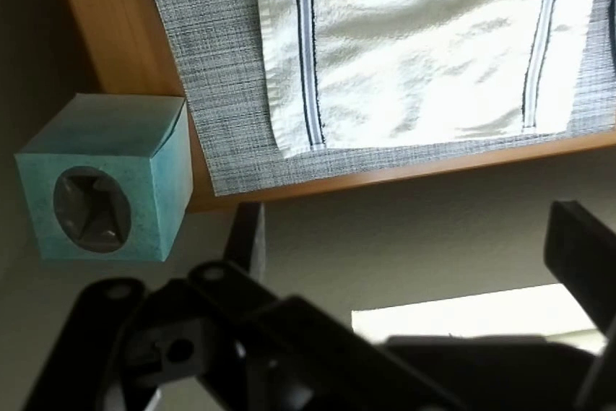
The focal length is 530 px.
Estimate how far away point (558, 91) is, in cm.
54.5
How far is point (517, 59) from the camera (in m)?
0.526
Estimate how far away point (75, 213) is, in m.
0.460
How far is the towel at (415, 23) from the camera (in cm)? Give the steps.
Actual span ≈ 31.5 cm
Opposite edges: (260, 23), (587, 23)
Span in the image = 587 - 260 = 327 px
Depth = focal length × actual span / span in the image = 530 × 31.5 / 327 = 51.1 cm
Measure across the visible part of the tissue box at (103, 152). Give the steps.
Actual span ≈ 16.1 cm
Opposite edges: (102, 258), (104, 94)
Span in the image = √((104 - 102)² + (258 - 94)²) = 164 px
